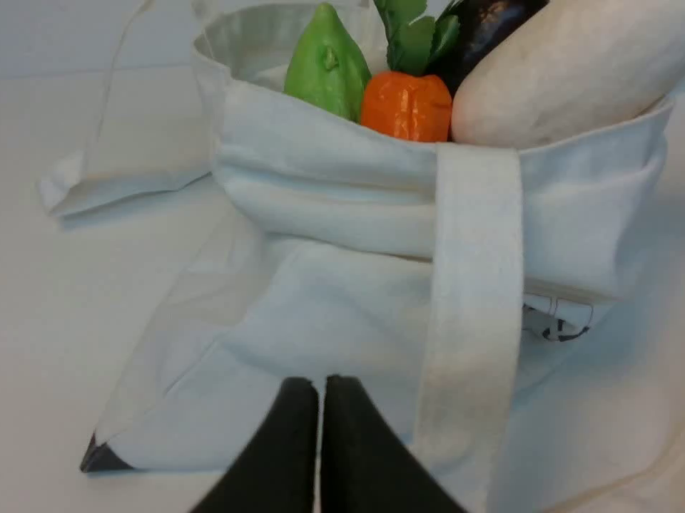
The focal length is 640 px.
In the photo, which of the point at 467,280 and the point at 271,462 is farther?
the point at 467,280

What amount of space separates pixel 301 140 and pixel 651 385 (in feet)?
0.653

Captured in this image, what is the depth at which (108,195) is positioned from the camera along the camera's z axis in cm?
37.8

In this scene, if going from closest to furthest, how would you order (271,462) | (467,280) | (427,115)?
(271,462) < (467,280) < (427,115)

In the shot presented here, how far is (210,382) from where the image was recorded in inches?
9.42

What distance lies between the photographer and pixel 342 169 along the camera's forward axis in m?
0.201

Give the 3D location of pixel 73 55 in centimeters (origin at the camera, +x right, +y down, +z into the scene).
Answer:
(-21.6, -16.2, 51.2)

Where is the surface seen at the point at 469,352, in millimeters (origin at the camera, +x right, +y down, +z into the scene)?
(36, 27, 183)

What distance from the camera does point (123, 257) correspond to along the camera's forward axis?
361 mm

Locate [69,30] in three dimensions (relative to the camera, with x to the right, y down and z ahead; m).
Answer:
(-0.213, -0.177, 0.498)

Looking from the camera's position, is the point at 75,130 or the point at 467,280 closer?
the point at 467,280

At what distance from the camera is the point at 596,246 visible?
206 mm

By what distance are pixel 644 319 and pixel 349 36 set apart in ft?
0.642

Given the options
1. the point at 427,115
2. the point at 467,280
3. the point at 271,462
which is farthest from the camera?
the point at 427,115

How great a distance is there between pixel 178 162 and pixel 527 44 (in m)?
0.266

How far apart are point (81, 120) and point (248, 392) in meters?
0.315

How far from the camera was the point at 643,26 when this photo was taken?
206 mm

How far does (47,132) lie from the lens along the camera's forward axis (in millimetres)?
457

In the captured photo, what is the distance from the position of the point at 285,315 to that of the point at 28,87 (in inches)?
15.74

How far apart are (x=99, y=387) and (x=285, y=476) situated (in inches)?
9.46

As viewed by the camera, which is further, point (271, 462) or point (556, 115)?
point (556, 115)

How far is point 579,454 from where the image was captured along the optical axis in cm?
26.7

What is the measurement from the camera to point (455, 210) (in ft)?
0.597
